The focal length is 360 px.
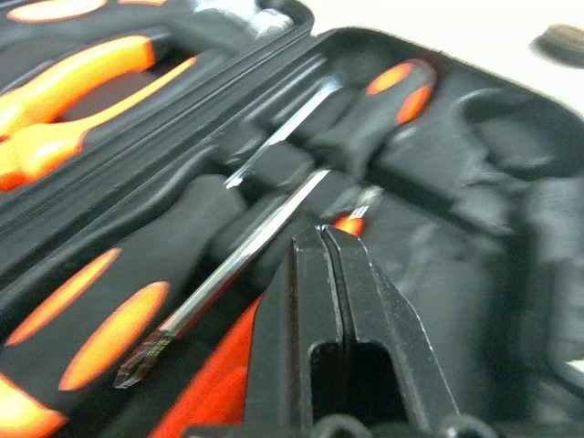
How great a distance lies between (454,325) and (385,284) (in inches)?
2.36

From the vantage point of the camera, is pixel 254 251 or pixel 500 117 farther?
pixel 500 117

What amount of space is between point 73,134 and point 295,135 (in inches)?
3.09

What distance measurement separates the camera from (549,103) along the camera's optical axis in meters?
0.156

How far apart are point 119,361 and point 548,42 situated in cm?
37.3

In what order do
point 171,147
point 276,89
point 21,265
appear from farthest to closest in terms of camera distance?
point 276,89, point 171,147, point 21,265

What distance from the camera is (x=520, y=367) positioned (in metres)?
0.098

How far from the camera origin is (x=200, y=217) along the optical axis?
0.111 metres

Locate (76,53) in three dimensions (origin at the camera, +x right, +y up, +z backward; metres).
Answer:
(-0.085, 0.067, -0.142)

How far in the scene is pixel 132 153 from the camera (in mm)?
117

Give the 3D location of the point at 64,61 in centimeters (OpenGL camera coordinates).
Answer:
(-8.7, 6.1, -13.8)

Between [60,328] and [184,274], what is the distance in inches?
1.23

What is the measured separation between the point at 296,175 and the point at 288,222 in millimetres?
19

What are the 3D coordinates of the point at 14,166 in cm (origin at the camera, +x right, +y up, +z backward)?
(-8.5, 1.6, -10.9)

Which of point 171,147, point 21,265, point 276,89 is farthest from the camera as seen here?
point 276,89

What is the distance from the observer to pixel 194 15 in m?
0.187

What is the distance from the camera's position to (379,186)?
0.467 feet

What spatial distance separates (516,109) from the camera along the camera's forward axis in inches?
6.45

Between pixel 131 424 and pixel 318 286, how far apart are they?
5.8 cm

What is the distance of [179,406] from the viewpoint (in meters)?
0.083

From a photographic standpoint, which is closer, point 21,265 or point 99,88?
point 21,265

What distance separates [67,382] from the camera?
0.078 meters
